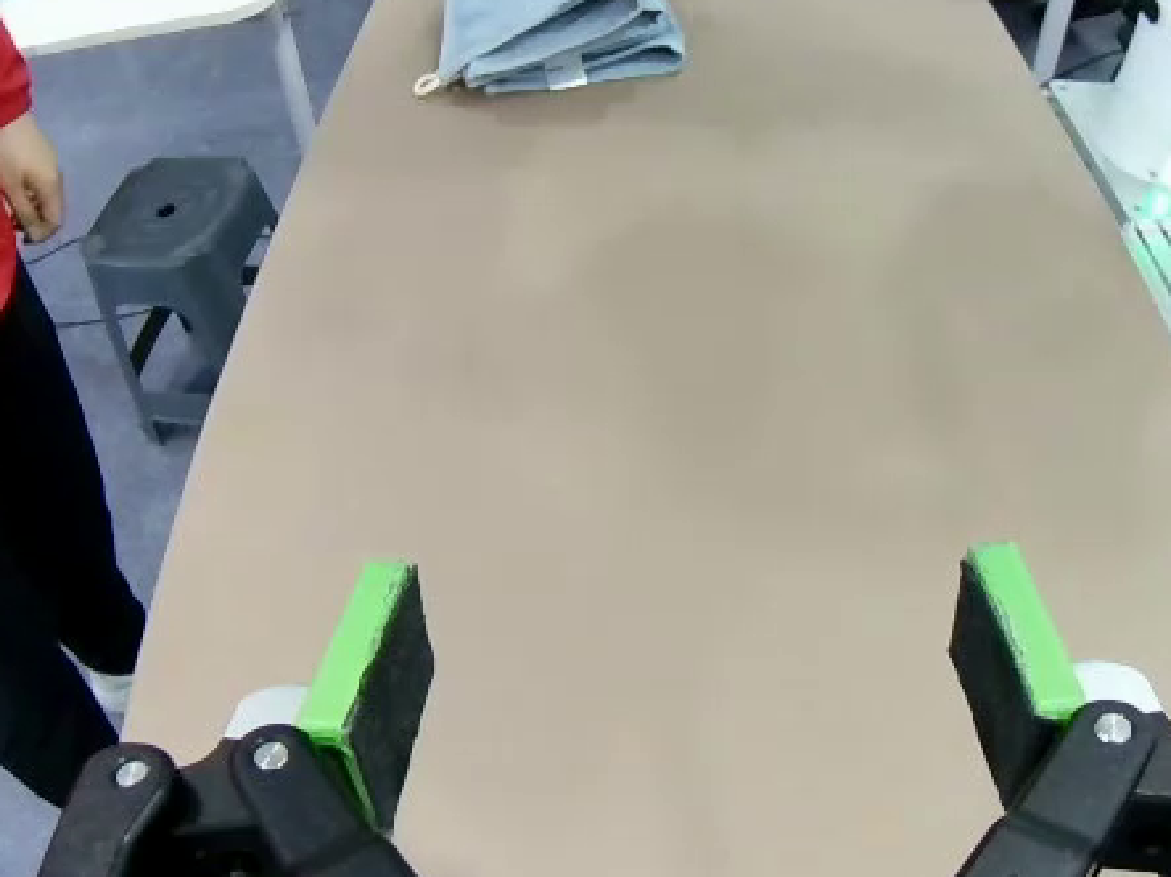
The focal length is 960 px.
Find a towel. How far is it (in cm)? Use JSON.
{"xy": [543, 19], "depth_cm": 76.5}
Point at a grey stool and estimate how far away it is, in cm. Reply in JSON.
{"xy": [173, 239], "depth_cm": 131.2}
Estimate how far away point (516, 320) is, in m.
0.576
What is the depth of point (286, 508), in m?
0.478
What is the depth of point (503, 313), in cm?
58.1
